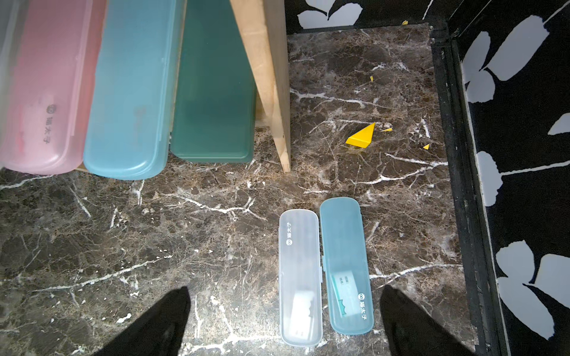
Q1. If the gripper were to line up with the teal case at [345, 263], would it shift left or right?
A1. right

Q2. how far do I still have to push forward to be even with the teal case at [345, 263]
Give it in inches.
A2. ~7.7 inches

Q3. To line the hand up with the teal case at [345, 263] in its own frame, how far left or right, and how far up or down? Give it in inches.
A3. right 4.3 inches, then down 7.5 inches

